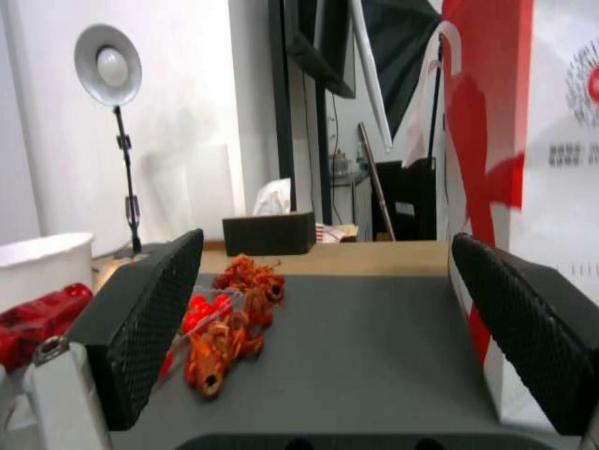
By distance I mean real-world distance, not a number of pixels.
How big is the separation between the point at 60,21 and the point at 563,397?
1480 millimetres

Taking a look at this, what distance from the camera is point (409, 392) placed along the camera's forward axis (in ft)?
0.91

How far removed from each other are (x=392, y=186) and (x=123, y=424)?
287.2 cm

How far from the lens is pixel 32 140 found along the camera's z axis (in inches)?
47.83

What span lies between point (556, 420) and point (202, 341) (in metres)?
0.34

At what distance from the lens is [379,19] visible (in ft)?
4.04

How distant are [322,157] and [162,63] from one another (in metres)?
0.73

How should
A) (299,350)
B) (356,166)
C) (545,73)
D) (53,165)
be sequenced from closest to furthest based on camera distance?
(545,73), (299,350), (53,165), (356,166)

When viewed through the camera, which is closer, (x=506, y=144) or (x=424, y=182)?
(x=506, y=144)

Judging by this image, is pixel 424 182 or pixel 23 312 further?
pixel 424 182

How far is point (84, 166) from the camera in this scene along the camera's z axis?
1.14 m

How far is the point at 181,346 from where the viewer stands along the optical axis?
379 millimetres

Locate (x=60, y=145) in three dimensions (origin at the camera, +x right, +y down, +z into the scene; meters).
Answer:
(-0.930, -0.228, 1.166)

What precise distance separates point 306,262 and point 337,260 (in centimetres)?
7.4

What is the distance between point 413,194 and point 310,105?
5.383ft

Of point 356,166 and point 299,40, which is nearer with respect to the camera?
point 299,40

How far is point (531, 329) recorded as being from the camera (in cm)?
7.9

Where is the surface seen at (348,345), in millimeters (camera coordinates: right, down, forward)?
(57, 109, 362)

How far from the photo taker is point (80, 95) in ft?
3.59

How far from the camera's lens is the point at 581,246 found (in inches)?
7.89

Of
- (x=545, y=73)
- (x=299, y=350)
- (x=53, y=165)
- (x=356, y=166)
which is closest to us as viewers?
(x=545, y=73)

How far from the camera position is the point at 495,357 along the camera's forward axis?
238 mm

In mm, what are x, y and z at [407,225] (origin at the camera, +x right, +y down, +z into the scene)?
(969, 13, 2741)
